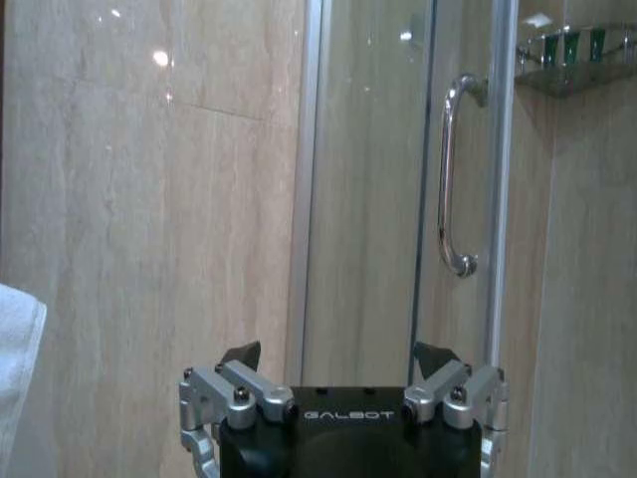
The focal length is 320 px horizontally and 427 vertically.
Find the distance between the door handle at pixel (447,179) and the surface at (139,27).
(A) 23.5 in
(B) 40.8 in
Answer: A
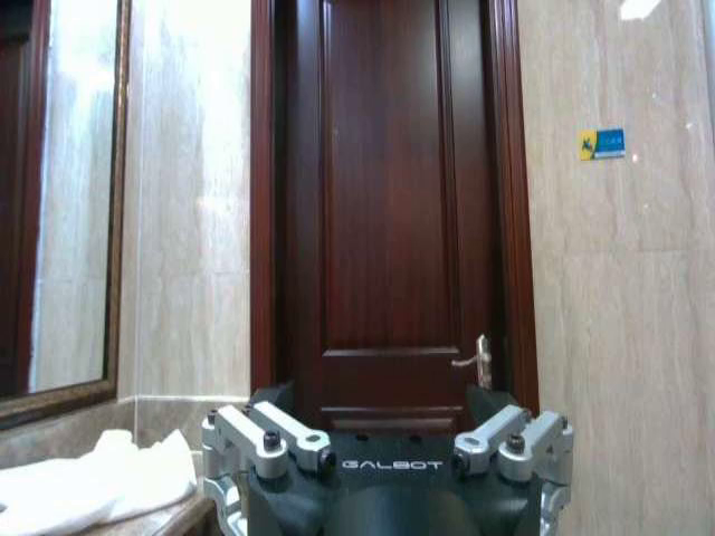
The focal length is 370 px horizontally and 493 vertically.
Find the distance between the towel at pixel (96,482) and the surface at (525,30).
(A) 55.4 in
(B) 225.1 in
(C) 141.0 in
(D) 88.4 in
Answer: A
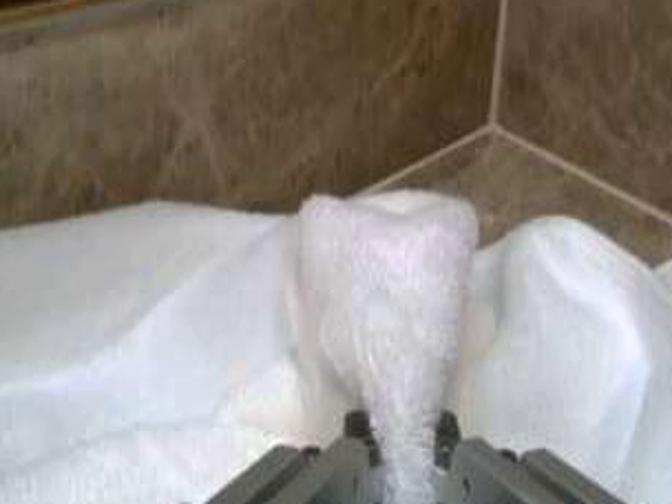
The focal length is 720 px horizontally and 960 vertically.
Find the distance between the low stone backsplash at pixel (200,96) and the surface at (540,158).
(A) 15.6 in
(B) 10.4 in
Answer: B
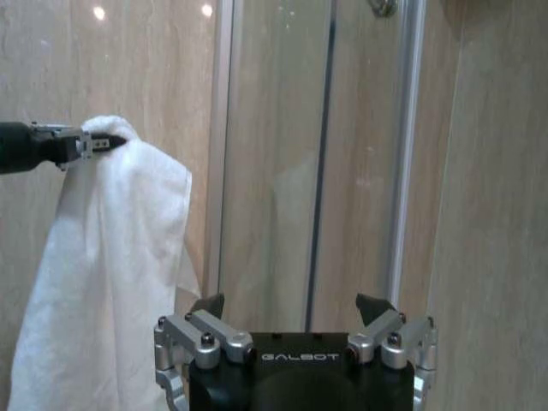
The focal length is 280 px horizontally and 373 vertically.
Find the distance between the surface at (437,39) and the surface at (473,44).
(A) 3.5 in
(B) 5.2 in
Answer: B
